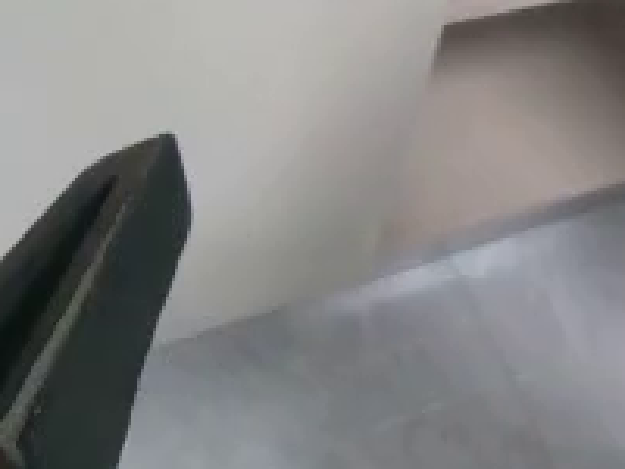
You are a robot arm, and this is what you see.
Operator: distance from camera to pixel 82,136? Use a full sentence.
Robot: Pixel 82,136 has a depth from the camera of 0.552 m.
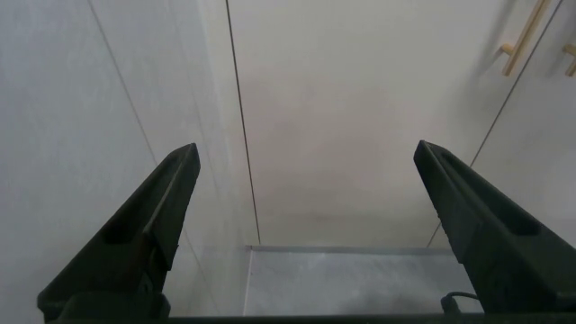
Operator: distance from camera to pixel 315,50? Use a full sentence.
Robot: Pixel 315,50 has a depth from the camera of 0.375 m.
